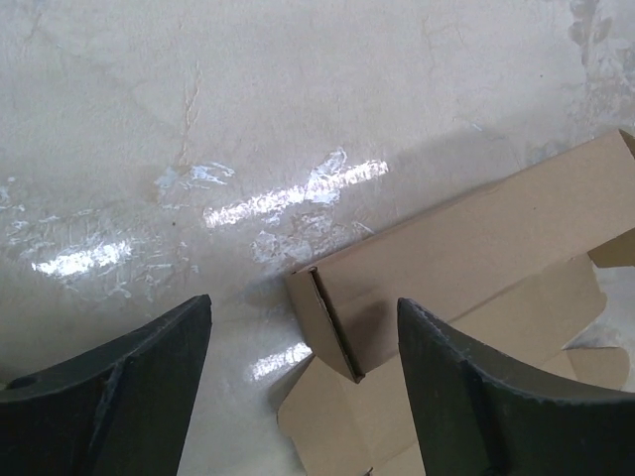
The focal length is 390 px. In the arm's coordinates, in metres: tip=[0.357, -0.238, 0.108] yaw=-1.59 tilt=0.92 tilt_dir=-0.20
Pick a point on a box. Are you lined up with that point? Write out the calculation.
Box: pixel (499, 260)
Spot straight below the gripper: (273, 289)
Error right in the image ≈ 0.090 m
Error up in the image ≈ 0.018 m
Image right, in the arm's axes = (cos(yaw), sin(yaw)) = (cos(-1.59), sin(-1.59)) = (-0.019, -1.000)
Image up, in the arm's axes = (-sin(yaw), cos(yaw)) = (1.000, -0.019)
Move = error right · image right + error up · image up = 0.090 · (-0.019, -1.000) + 0.018 · (1.000, -0.019) = (0.016, -0.090) m
New position = tip + move = (0.357, -0.238) + (0.016, -0.090) = (0.373, -0.328) m
Length of the move = √(0.016² + (-0.090)²) = 0.091 m
Lined up (within 0.02 m)? 0.091 ≥ 0.02, so no
